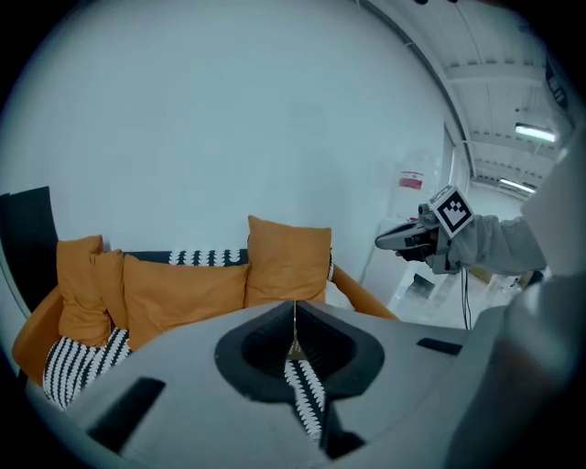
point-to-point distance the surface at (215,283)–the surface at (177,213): 32.6 centimeters
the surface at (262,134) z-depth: 48.6 centimeters
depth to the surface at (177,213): 46.6 centimeters
